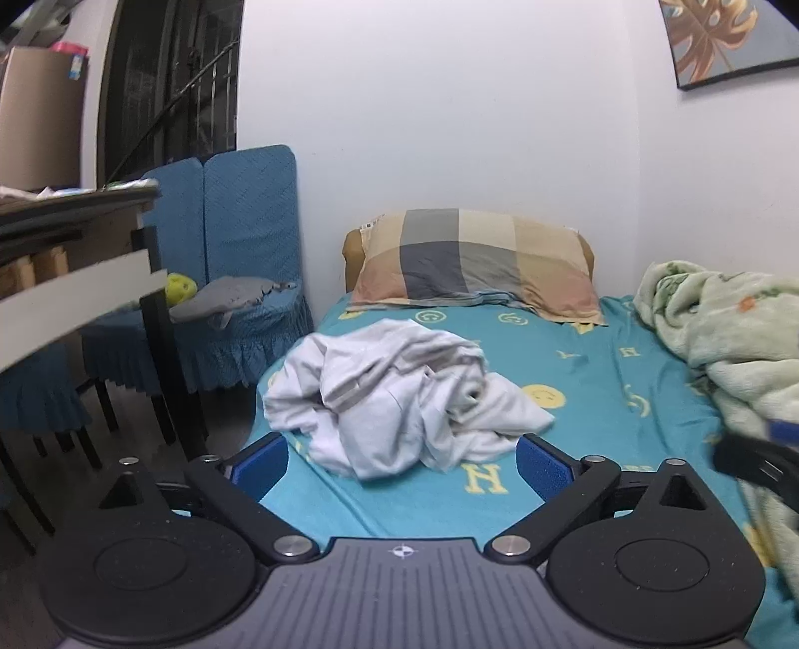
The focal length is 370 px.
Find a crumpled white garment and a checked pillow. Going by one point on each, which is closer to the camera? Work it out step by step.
Crumpled white garment: at (400, 399), depth ≈ 36.7 cm
Checked pillow: at (475, 262), depth ≈ 101.6 cm
Compare the depths: 36.7 < 101.6
Answer: crumpled white garment
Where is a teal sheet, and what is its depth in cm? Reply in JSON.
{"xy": [599, 394], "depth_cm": 55.3}
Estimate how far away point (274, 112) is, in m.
1.120
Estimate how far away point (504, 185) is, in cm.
118.1
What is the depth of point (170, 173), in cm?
110.1
